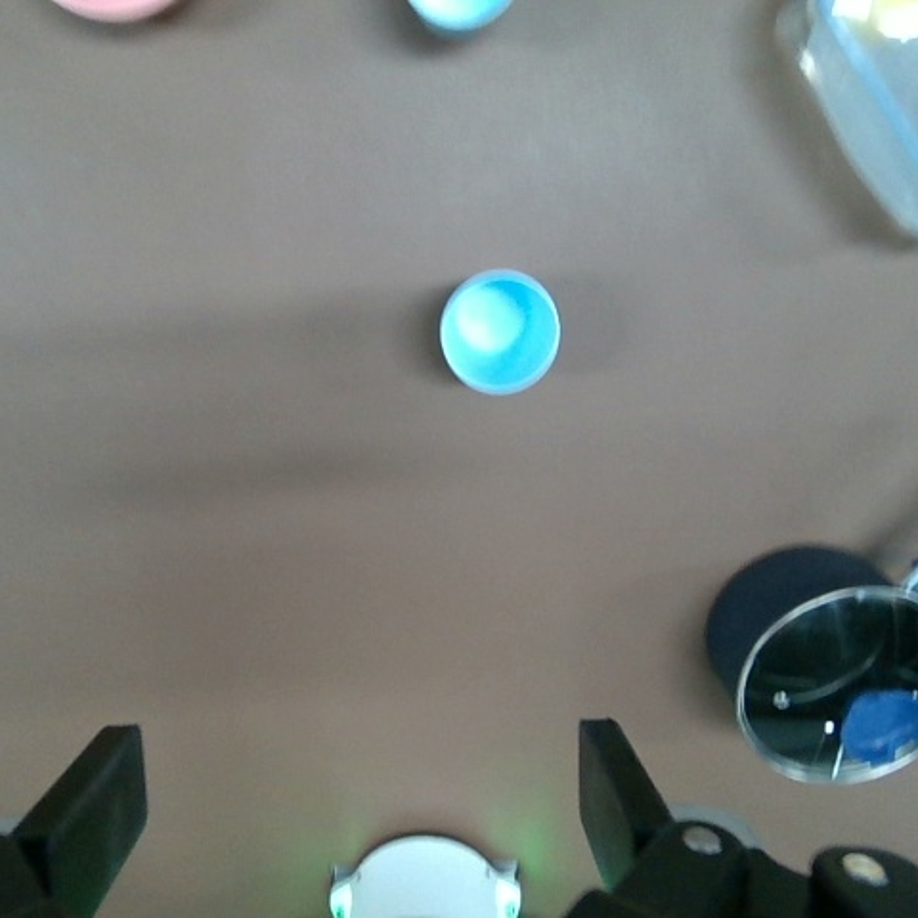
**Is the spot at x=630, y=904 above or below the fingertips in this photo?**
below

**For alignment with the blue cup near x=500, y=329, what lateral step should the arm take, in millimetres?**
77 millimetres right

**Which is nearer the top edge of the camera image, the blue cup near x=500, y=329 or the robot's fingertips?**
the blue cup near x=500, y=329

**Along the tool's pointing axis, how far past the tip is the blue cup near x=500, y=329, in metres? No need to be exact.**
0.39 metres

